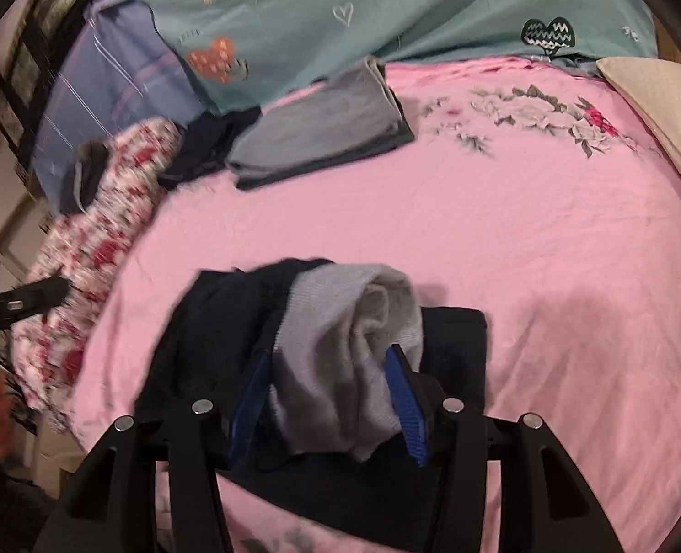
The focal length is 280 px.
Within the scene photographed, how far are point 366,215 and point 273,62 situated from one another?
520 mm

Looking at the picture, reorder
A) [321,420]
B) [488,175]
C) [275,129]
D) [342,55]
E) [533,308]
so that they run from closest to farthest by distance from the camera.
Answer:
1. [321,420]
2. [533,308]
3. [488,175]
4. [275,129]
5. [342,55]

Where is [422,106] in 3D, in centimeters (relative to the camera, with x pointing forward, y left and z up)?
(36.8, -13.1, 26.7)

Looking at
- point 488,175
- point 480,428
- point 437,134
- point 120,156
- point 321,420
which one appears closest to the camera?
point 480,428

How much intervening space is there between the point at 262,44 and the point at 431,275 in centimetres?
62.9

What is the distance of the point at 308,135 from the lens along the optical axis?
36.1cm

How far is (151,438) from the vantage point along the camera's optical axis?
5.7 centimetres

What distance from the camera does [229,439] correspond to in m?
0.065

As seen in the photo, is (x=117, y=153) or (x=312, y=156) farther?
(x=117, y=153)

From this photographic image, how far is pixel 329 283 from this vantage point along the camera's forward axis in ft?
0.416

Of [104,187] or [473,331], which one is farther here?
[104,187]

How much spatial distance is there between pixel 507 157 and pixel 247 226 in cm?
33.9

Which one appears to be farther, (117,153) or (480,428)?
(117,153)

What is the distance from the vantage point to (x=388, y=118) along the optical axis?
0.295 metres

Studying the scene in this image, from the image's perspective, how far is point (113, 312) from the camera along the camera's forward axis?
1.334ft

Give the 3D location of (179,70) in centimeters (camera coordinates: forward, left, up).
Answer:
(50.1, 42.1, 55.6)

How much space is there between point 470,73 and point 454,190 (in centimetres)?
33.2

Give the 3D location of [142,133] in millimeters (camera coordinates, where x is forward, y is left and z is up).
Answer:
(553, 541, 400)

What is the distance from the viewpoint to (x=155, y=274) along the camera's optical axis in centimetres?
40.7

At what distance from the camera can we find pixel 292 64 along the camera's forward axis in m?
0.502

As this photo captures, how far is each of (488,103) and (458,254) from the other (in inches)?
11.53

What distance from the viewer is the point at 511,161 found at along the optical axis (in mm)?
250

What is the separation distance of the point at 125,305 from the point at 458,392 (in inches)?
20.64
